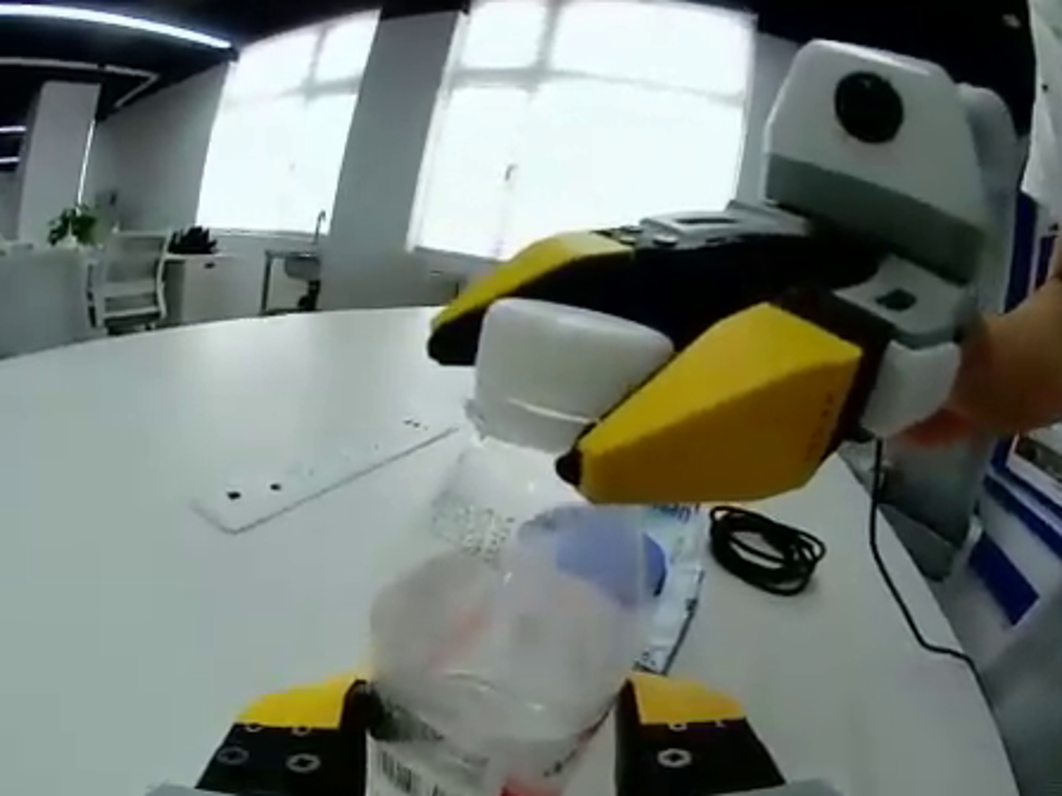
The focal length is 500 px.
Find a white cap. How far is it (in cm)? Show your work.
Pixel: (531, 352)
Endpoints: (549, 451), (584, 311)
Size in the image = sqrt((584 - 549)^2 + (451 - 311)^2) = 144 px
True size: about 2.2 cm
Distance = focal length * true size / size in the image = 500 * 2.2 / 144 = 7.6 cm
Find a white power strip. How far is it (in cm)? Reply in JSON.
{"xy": [321, 476], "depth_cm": 37.7}
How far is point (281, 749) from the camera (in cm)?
7.4
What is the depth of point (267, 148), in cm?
302.2
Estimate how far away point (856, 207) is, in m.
0.102
